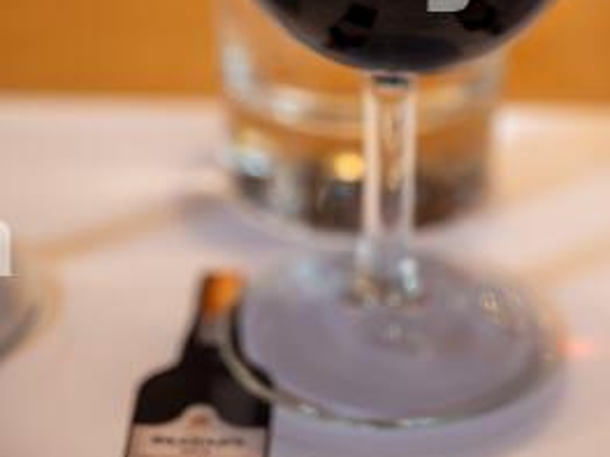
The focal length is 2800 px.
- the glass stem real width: 9 millimetres
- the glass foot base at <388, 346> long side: 60 millimetres
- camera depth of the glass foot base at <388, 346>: 503 millimetres
